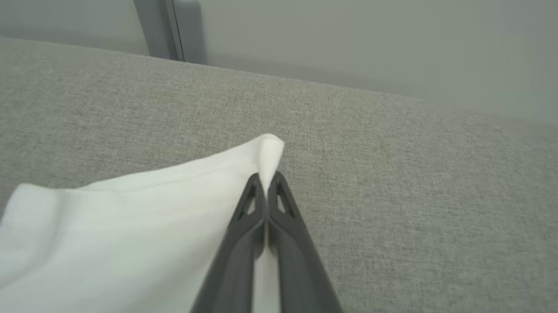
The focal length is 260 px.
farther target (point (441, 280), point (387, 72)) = point (387, 72)
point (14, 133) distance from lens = 127 millimetres
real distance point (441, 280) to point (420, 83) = 392 millimetres
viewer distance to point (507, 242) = 154 millimetres
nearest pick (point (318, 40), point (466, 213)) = point (466, 213)
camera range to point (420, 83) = 449 millimetres
